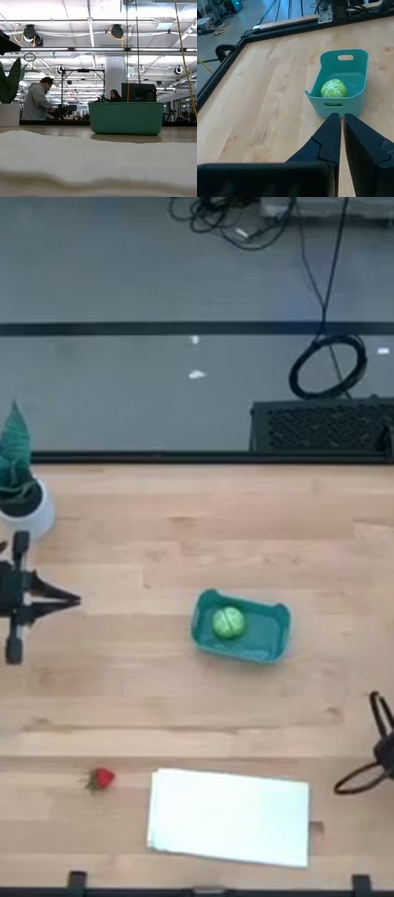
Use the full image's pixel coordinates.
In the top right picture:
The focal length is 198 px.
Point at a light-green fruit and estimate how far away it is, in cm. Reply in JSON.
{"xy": [333, 89], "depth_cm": 35.7}
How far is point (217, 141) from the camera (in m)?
0.366
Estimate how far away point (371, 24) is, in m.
0.646
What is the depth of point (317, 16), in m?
0.772
